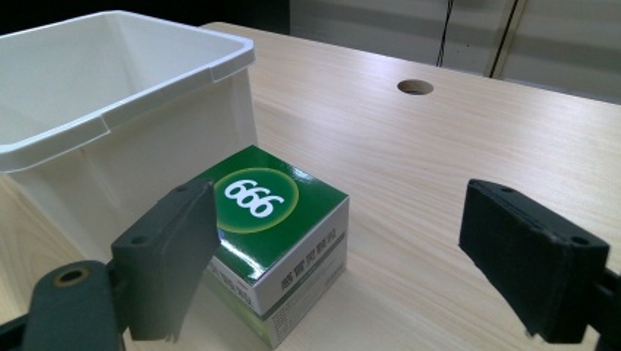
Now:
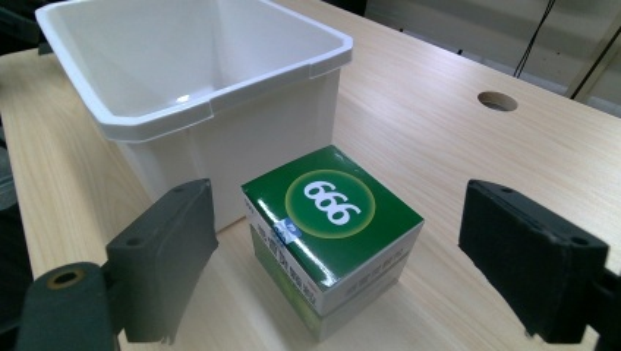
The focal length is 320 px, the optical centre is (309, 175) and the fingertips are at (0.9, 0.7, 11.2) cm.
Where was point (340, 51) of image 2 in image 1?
[241, 52]
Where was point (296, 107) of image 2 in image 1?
[207, 114]
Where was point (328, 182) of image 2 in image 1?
[250, 179]
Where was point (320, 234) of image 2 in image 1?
[243, 230]
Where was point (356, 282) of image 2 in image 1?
[290, 272]
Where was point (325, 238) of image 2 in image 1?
[250, 233]
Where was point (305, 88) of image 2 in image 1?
[213, 94]
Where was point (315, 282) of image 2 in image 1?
[243, 279]
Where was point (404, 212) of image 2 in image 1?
[328, 193]
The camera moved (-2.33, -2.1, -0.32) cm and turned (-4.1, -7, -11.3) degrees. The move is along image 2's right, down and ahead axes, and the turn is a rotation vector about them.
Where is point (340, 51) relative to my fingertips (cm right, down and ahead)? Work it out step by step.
Same point in image 1: (241, 52)
Lens distortion: small
Without the rotation = (241, 52) rotated by (4.1, 7, 11.3) degrees = (307, 20)
Parallax in x = 307 - 340 = -33 px
Pixels from centre = 307 - 309 = -2 px
Depth = (focal length · move right - pixels from centre · move ahead) / parallax = (320 · (-2.33) - (-2) · (-0.32)) / (-33) = (-745.6 - 0.64) / (-33) = -746.24 / (-33) = 22.6 cm
Right of the camera = (x - centre x) · depth / focal length = (340 - 309) · 22.6 / 320 = 2.2 cm
Down from the camera = (y - centre y) · depth / focal length = (51 - 175) · 22.6 / 320 = -8.8 cm
Offset = (right, down, depth) - fingertips = (2.2, -8.8, 22.6) - (0.9, 0.7, 11.2) = (1.3, -9.5, 11.4) cm
Between the fingers? no
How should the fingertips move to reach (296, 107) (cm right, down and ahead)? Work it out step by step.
Same point in image 1: (207, 114)
Lens distortion: small
Without the rotation = (207, 114) rotated by (4.1, 7, 11.3) degrees = (263, 77)
Parallax in x = 263 - 296 = -33 px
Pixels from centre = 263 - 309 = -46 px
Depth = (focal length · move right - pixels from centre · move ahead) / parallax = (320 · (-2.33) - (-46) · (-0.32)) / (-33) = (-745.6 - 14.72) / (-33) = -760.32 / (-33) = 23.0 cm
Right of the camera = (x - centre x) · depth / focal length = (296 - 309) · 23.0 / 320 = -0.9 cm
Down from the camera = (y - centre y) · depth / focal length = (107 - 175) · 23.0 / 320 = -4.9 cm
Offset = (right, down, depth) - fingertips = (-0.9, -4.9, 23.0) - (0.9, 0.7, 11.2) = (-1.8, -5.6, 11.8) cm
Between the fingers? no
